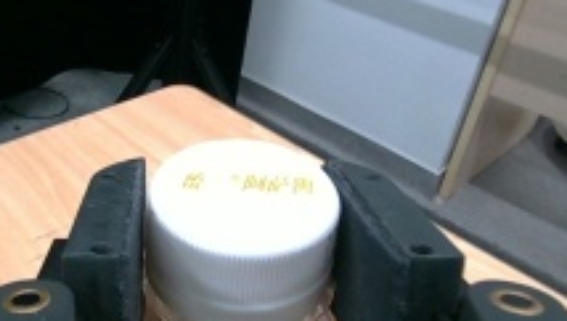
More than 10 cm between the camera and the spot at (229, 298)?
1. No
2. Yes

1. No

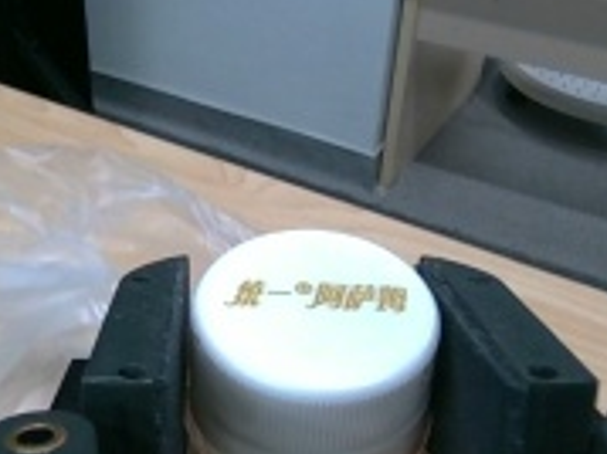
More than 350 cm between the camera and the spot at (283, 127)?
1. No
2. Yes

1. No

